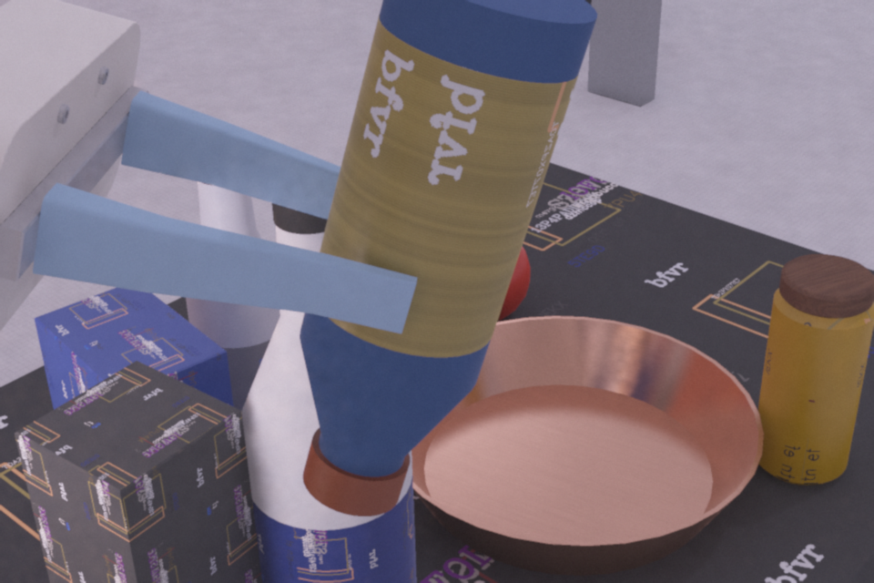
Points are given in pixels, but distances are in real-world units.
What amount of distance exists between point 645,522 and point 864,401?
21.5 cm

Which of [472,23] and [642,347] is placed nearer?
[472,23]

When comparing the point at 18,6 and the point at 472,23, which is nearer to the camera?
the point at 472,23

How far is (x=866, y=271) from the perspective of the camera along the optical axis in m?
0.745

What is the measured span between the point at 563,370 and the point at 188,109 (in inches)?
21.92

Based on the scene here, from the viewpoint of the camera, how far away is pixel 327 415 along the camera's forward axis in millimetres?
347

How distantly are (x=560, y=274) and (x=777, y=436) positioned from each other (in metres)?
0.295

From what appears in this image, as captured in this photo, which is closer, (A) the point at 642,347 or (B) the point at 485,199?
(B) the point at 485,199

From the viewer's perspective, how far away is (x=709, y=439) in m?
0.819

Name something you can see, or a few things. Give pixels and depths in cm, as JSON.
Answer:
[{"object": "bottle", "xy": [433, 221], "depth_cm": 30.7}]

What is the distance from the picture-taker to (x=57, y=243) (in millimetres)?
296

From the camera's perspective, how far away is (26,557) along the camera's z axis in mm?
750

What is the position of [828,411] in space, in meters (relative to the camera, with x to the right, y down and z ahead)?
(0.239, 0.073, 0.757)

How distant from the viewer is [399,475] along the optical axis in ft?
1.190

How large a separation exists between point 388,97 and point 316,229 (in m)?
0.197

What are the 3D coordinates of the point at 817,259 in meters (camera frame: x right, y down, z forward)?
(0.232, -0.020, 0.759)

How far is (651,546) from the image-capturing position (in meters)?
0.701

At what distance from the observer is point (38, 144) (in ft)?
0.975
